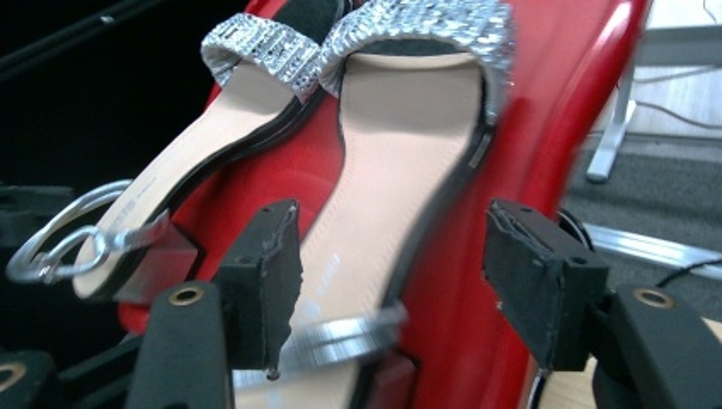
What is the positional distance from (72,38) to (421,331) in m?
1.19

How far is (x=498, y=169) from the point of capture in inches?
6.17

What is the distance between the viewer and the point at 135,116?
111.4 cm

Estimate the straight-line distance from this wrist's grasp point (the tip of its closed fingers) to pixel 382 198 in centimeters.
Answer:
4.5

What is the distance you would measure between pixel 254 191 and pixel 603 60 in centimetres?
19.5

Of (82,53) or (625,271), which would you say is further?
(625,271)

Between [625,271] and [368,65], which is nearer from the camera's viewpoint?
[368,65]

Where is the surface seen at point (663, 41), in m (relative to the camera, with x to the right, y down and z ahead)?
(1.161, -0.622, 1.410)

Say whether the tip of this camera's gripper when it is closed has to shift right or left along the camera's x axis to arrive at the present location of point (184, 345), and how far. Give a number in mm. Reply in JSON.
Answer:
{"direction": "left", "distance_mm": 35}

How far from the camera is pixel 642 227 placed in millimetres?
1192

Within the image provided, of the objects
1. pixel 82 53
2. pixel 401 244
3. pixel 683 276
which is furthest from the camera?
pixel 683 276

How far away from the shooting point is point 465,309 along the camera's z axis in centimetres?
14.7

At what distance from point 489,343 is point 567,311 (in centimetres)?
7.7

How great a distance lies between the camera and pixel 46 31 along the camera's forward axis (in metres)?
0.91

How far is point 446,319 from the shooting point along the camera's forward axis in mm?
150

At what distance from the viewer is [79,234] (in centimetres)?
19.4

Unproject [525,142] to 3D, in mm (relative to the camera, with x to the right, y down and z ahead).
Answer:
(69, -26, 155)

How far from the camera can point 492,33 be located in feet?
0.50

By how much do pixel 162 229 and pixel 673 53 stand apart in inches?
75.84

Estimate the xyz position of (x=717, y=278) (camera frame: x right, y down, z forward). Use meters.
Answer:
(0.997, 0.208, 1.027)

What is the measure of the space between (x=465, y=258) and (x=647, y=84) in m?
2.04

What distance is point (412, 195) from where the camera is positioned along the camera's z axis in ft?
0.49

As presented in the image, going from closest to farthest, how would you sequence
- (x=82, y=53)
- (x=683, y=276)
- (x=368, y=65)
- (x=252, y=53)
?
(x=368, y=65), (x=252, y=53), (x=82, y=53), (x=683, y=276)

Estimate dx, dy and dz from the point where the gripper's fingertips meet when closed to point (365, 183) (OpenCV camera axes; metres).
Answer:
(-0.007, -0.016, 0.051)

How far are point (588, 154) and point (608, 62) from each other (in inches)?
61.42

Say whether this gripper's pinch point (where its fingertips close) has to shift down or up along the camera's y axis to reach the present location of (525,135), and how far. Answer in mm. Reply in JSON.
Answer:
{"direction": "up", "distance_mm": 36}

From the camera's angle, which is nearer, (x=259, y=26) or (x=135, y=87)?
(x=259, y=26)
